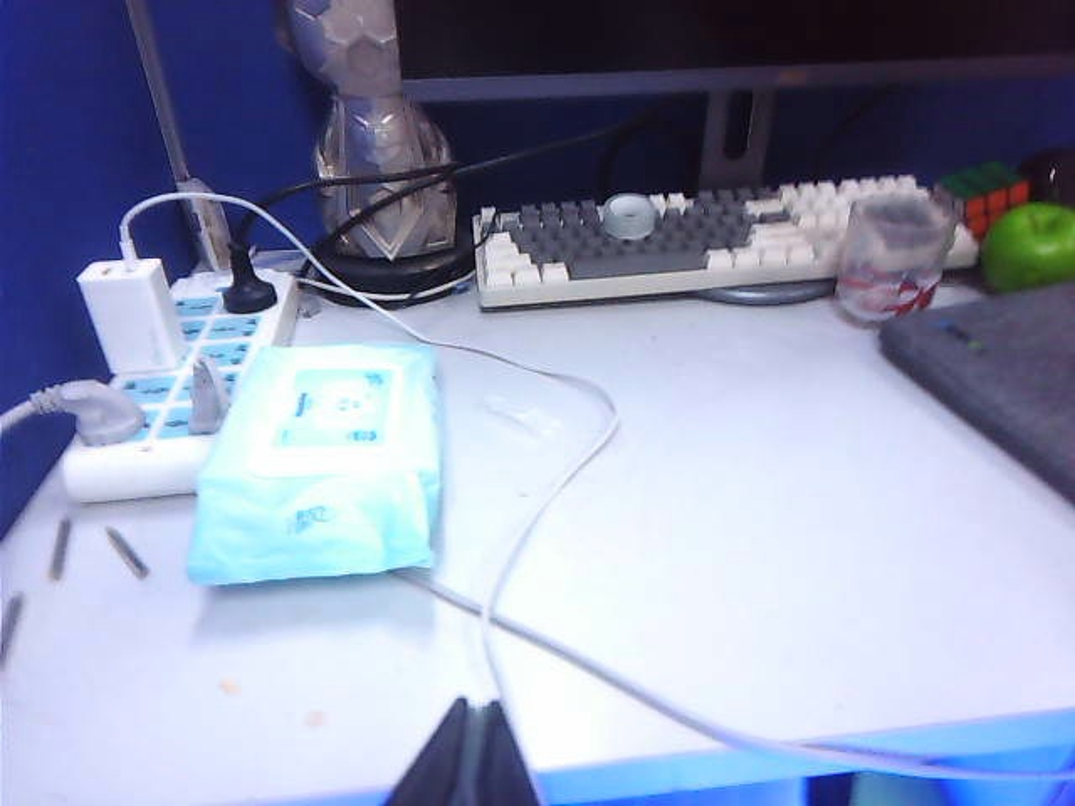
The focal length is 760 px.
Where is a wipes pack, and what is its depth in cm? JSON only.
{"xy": [321, 455], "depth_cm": 40.2}
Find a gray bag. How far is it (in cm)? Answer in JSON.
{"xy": [1000, 360], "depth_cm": 53.0}
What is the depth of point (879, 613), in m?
0.370
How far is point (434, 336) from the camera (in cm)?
63.2
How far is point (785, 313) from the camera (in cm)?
65.1
